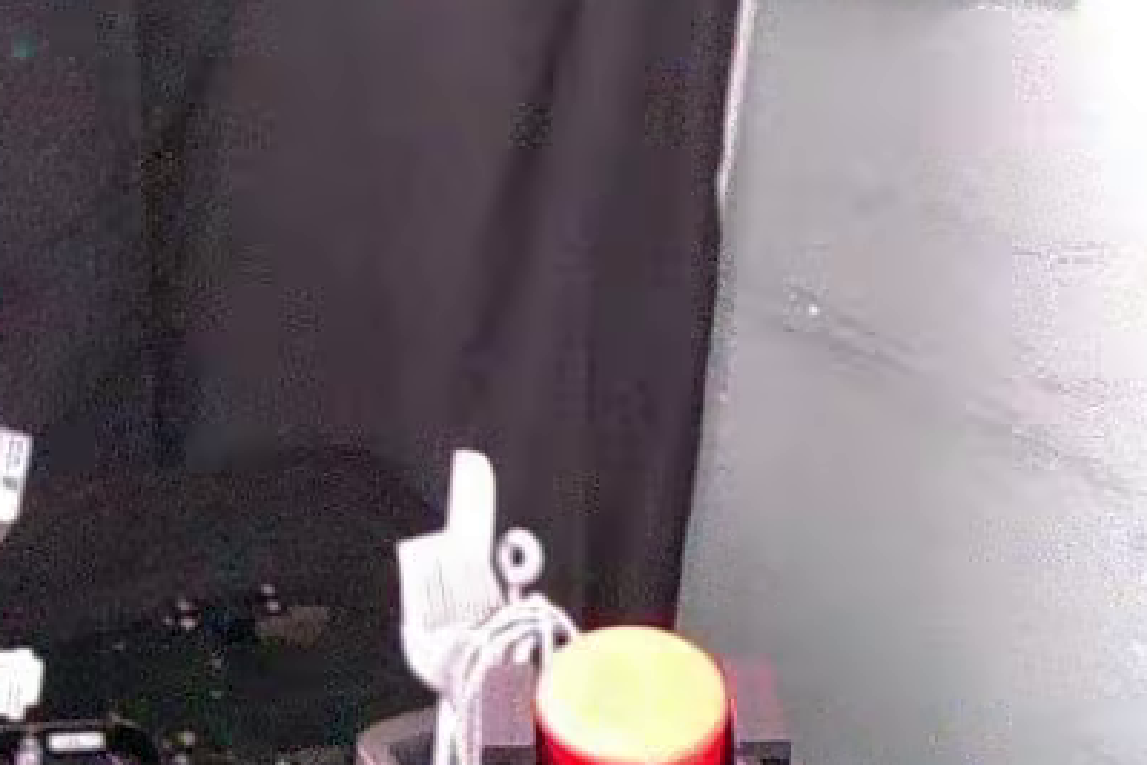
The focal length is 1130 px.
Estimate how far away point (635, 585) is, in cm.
110.4
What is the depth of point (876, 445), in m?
0.922
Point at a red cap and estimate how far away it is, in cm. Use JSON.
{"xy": [632, 709], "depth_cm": 16.4}
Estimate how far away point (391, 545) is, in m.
0.863
